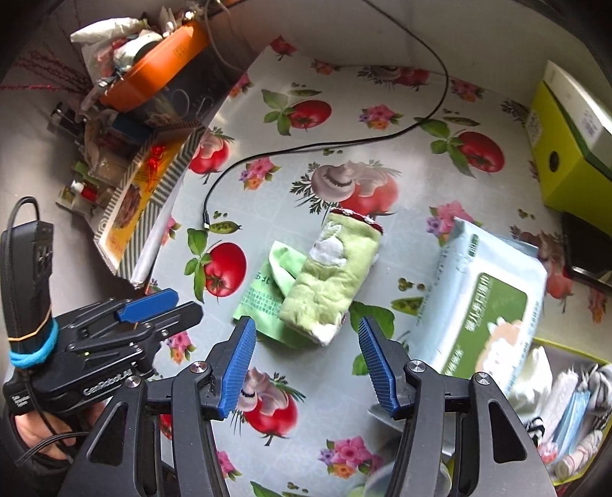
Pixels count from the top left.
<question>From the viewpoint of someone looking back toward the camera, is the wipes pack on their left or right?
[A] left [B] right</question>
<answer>A</answer>
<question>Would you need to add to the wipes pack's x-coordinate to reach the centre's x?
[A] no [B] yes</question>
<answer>A</answer>
